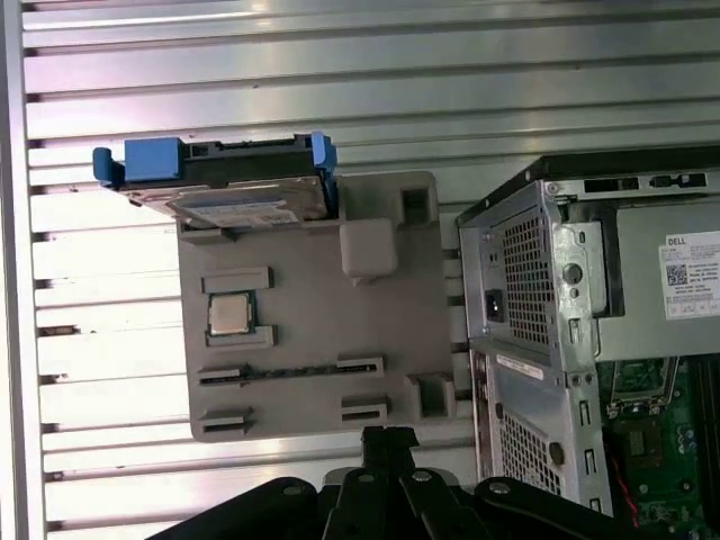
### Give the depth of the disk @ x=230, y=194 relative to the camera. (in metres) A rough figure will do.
Approximately 0.24 metres.

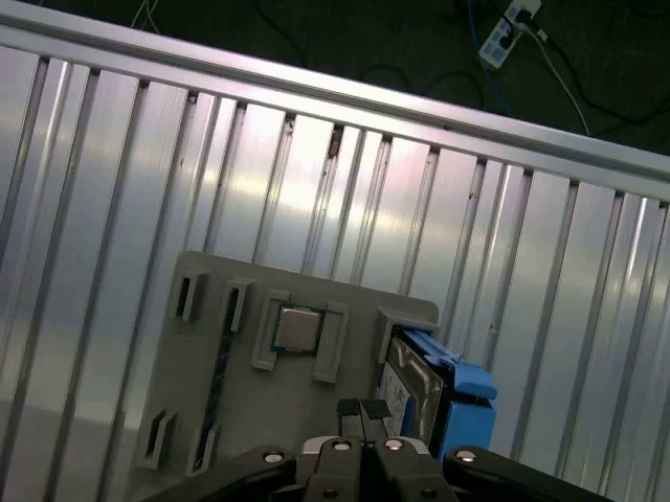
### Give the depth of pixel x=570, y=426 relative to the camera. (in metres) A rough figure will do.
Approximately 0.34 metres.

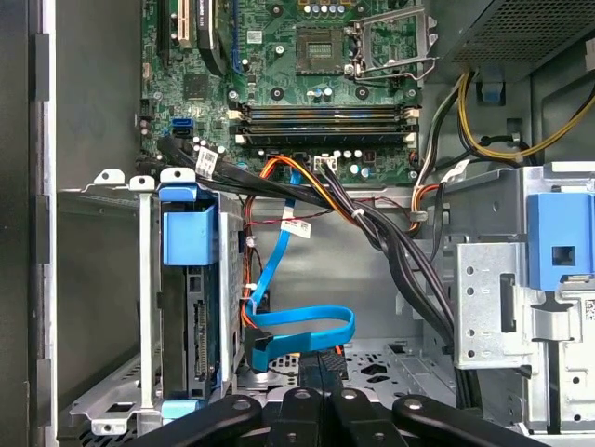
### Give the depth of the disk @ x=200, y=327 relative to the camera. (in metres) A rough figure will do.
Approximately 0.19 metres.

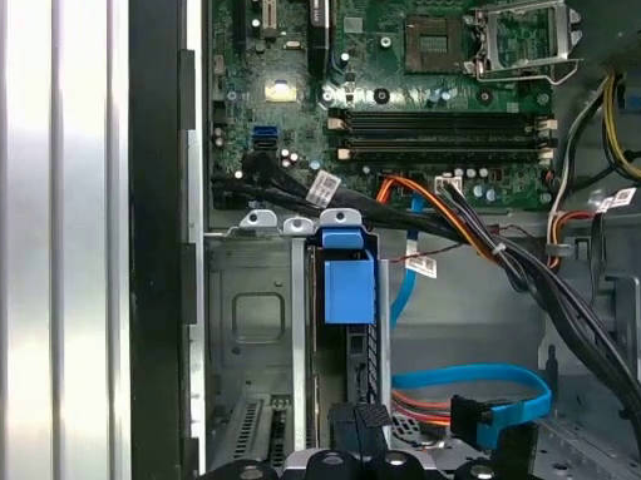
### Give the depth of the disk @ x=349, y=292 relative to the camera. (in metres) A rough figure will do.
Approximately 0.21 metres.

